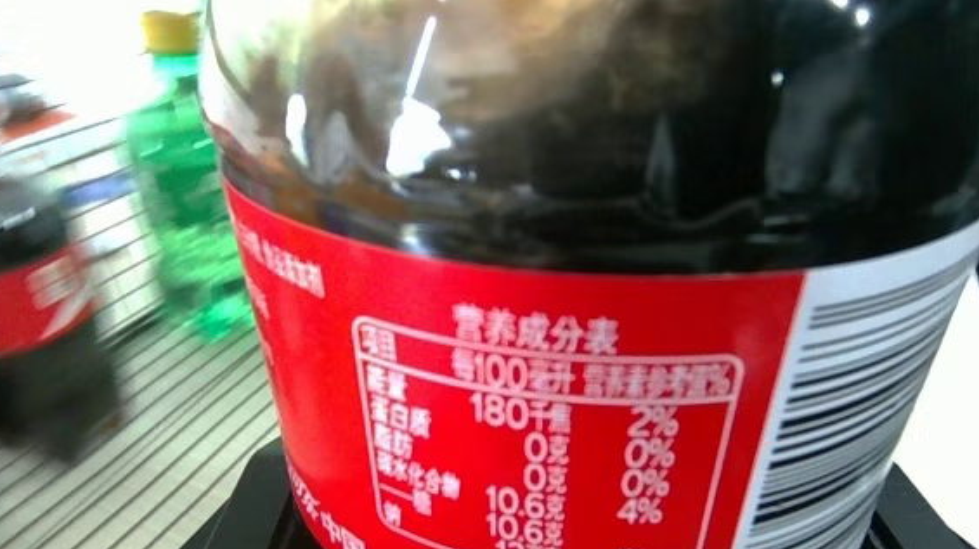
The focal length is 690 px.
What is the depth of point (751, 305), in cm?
4.6
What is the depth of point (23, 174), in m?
0.26
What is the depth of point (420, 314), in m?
0.05
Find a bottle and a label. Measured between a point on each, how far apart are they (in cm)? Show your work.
Bottle: pixel (581, 354), depth ≈ 4.7 cm
Label: pixel (565, 466), depth ≈ 5.1 cm
Difference across the image ≈ 0.8 cm
Depth difference = 5.1 - 4.7 = 0.4 cm
Straight-line distance = sqrt(difference across the image^2 + depth difference^2) = sqrt(0.8^2 + 0.4^2) = 0.9 cm
